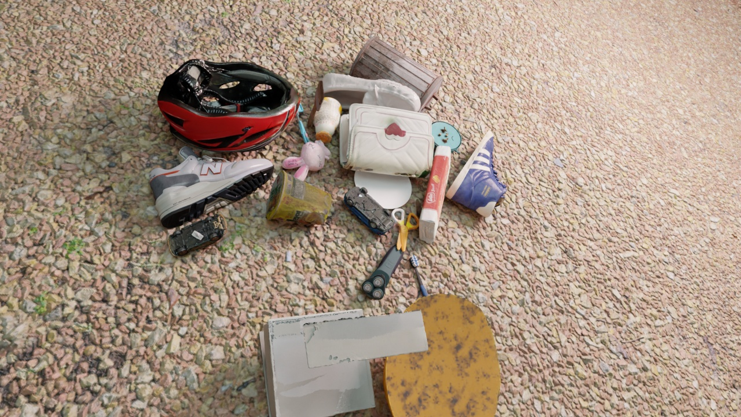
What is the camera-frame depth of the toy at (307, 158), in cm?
113.0
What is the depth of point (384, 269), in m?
1.03
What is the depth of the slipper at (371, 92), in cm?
122.1
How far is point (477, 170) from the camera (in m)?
1.20
